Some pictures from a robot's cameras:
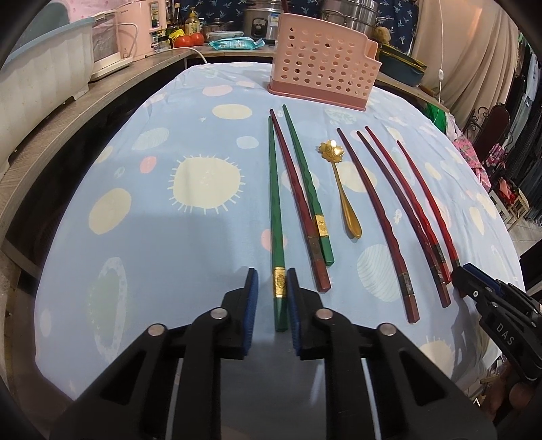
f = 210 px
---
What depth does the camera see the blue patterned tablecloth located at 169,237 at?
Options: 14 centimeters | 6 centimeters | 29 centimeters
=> 14 centimeters
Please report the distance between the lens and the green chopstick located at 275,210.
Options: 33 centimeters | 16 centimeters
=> 16 centimeters
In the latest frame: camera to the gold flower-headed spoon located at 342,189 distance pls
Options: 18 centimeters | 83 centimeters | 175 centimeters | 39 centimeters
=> 18 centimeters
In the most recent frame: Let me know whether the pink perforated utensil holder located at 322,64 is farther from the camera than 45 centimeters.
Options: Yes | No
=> No
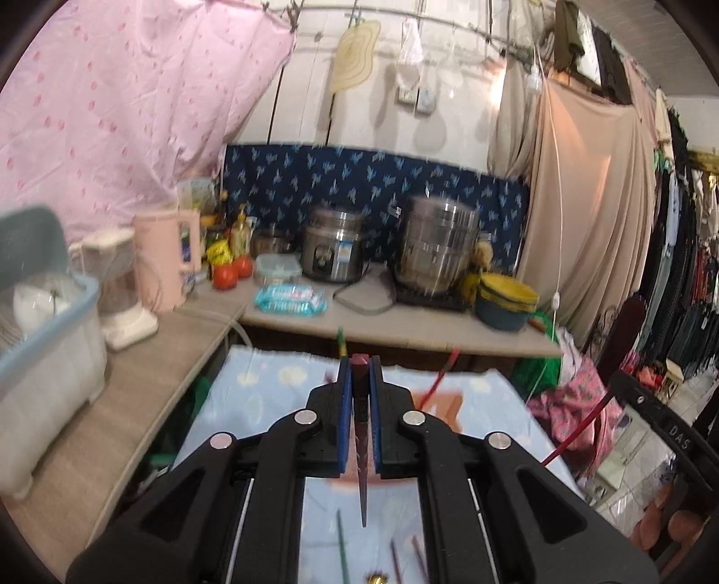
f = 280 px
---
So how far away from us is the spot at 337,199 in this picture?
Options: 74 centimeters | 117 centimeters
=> 117 centimeters
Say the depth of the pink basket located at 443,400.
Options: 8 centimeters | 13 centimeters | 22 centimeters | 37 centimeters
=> 37 centimeters
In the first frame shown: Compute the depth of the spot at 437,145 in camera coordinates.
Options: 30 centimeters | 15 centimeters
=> 30 centimeters
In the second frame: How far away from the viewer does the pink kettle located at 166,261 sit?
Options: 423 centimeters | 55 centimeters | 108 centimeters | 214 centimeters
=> 55 centimeters
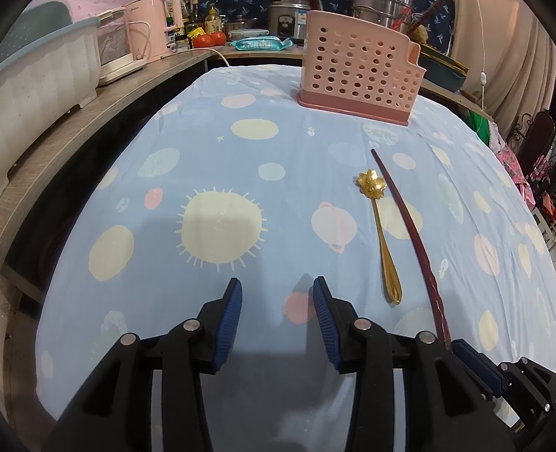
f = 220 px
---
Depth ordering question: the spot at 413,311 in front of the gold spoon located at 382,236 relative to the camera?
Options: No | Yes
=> Yes
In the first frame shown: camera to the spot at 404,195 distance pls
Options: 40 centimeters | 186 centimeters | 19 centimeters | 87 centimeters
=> 19 centimeters
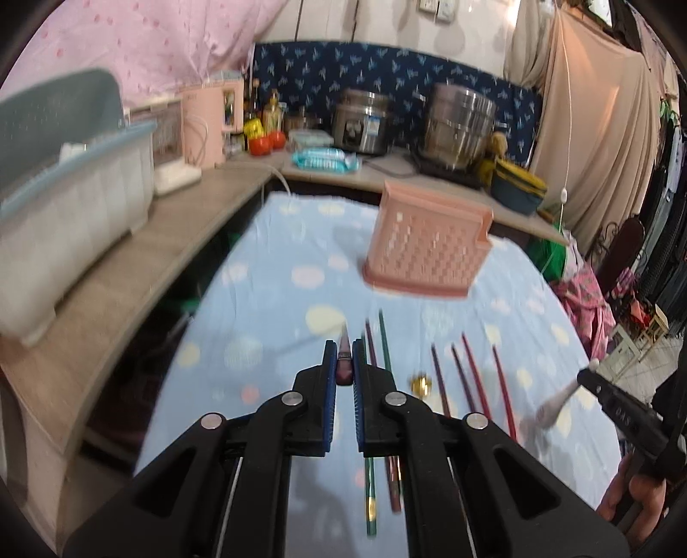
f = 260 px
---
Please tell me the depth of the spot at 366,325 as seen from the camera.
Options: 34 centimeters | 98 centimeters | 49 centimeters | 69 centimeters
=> 34 centimeters
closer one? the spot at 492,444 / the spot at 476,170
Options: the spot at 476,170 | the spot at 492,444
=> the spot at 492,444
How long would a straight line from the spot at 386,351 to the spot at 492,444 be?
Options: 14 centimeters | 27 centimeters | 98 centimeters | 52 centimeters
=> 27 centimeters
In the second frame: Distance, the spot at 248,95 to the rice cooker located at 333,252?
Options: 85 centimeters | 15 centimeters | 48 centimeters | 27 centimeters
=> 85 centimeters
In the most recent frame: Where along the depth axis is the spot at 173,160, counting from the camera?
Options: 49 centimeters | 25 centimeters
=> 49 centimeters
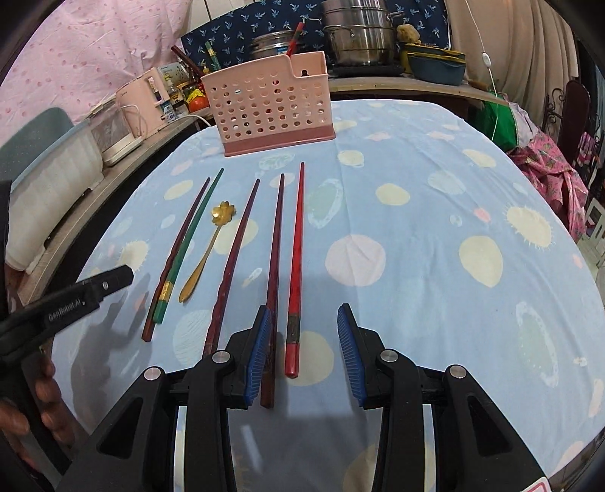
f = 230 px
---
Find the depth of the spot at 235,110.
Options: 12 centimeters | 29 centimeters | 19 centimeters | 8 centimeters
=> 29 centimeters
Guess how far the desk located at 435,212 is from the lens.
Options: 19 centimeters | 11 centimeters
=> 19 centimeters
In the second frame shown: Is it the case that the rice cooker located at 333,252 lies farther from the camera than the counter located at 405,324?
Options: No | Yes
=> Yes
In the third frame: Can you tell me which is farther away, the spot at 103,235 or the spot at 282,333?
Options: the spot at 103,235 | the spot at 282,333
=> the spot at 103,235
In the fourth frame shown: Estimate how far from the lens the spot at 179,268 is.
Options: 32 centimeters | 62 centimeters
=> 32 centimeters
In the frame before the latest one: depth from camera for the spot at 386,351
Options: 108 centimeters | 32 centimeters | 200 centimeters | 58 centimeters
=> 32 centimeters
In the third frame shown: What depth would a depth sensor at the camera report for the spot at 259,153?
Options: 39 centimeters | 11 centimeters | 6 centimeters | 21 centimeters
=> 21 centimeters
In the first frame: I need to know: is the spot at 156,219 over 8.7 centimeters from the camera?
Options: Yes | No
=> Yes
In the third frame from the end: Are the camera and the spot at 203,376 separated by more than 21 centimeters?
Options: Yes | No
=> No
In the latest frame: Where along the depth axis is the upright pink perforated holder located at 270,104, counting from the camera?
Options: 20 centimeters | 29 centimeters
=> 29 centimeters
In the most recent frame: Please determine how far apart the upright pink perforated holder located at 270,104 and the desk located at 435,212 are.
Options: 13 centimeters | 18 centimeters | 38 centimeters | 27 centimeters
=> 27 centimeters
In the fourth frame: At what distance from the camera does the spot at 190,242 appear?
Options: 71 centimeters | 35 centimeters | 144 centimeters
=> 35 centimeters
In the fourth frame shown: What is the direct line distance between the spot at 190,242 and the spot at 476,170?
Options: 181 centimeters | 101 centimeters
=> 101 centimeters
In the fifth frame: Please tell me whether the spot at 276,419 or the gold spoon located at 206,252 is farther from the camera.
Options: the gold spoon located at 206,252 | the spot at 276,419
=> the gold spoon located at 206,252
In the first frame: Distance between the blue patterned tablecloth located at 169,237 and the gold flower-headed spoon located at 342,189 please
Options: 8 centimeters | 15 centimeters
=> 15 centimeters
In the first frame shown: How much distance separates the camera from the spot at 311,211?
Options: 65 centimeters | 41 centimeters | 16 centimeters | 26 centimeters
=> 16 centimeters
